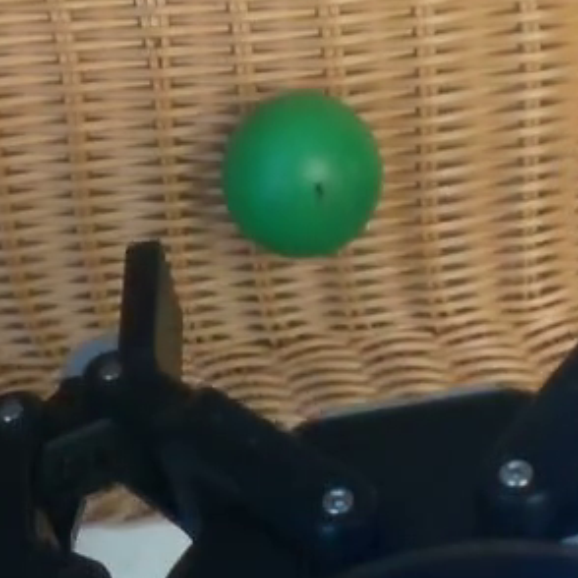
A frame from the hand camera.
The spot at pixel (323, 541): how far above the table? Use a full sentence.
Relative to the table, the height of the spot at pixel (323, 541) is 23.3 cm.
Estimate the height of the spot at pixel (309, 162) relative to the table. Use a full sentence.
Measured up from the table, the spot at pixel (309, 162) is at 3.5 cm.
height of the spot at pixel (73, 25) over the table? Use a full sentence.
Relative to the table, the height of the spot at pixel (73, 25) is 0.0 cm.
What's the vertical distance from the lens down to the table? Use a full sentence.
The camera is 34.0 cm above the table.
